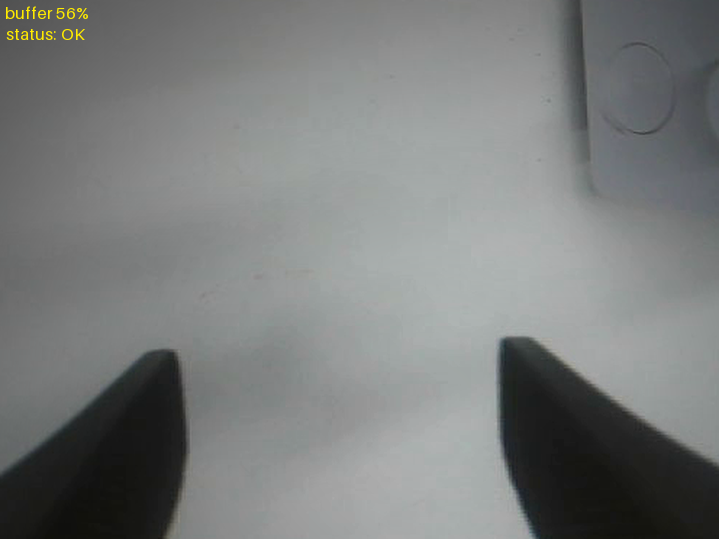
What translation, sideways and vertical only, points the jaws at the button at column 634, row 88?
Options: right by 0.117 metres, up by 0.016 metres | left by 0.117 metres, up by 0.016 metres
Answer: right by 0.117 metres, up by 0.016 metres
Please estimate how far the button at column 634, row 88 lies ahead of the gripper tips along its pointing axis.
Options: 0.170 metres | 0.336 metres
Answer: 0.170 metres
